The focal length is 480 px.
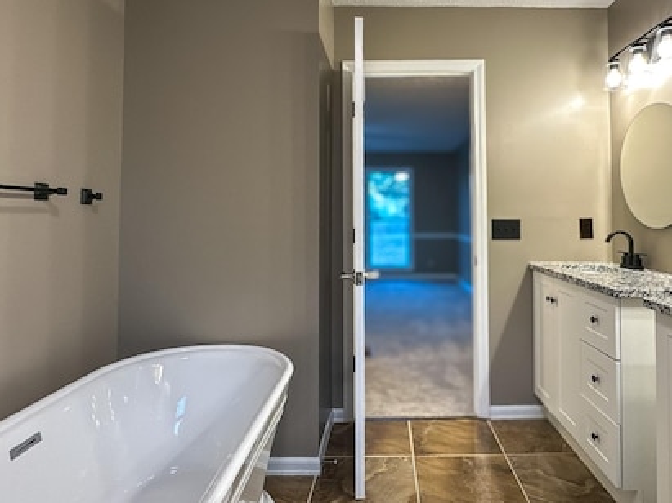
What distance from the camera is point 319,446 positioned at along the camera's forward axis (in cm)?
222

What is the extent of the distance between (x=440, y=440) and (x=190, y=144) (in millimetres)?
1939

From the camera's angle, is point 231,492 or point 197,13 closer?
point 231,492

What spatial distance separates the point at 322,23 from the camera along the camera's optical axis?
2.45m

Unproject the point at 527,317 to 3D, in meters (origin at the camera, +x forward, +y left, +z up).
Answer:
(2.75, -1.12, -0.39)

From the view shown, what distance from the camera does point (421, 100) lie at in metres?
5.26

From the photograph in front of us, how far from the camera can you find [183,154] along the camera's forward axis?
2328 millimetres

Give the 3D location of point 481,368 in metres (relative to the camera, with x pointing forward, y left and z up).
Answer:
(2.74, -0.85, -0.69)

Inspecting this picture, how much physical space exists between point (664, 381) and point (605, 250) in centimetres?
153

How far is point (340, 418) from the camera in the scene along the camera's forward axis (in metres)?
2.76

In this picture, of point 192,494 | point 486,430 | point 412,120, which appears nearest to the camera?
point 192,494

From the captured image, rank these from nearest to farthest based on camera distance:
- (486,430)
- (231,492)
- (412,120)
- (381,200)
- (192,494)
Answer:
(231,492) → (192,494) → (486,430) → (412,120) → (381,200)

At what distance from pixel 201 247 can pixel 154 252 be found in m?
0.22

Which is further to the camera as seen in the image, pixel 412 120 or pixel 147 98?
pixel 412 120

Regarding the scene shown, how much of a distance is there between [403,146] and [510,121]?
5803 mm

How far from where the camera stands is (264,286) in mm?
2266

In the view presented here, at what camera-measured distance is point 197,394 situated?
1975 mm

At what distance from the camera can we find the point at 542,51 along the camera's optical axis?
282 centimetres

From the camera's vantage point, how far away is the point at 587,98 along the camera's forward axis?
280cm

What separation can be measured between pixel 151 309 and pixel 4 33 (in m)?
1.18

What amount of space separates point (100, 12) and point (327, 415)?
2185 mm

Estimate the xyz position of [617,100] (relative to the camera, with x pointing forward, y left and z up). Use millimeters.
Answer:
(2704, -1593, 846)

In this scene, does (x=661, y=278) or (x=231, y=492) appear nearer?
(x=231, y=492)
